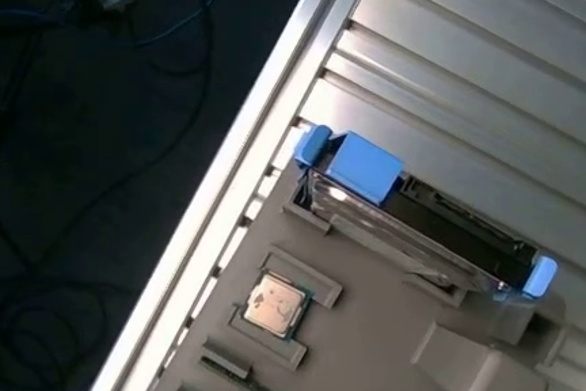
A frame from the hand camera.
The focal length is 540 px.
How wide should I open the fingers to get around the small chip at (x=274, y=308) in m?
0.036

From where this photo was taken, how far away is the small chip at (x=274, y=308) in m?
0.355

